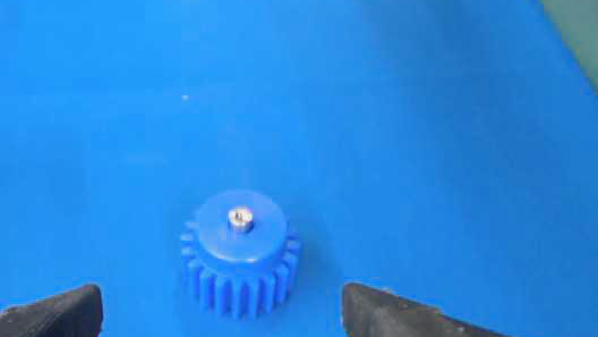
the small gear width: 6.4 cm
the small gear depth estimate: 37.9 cm
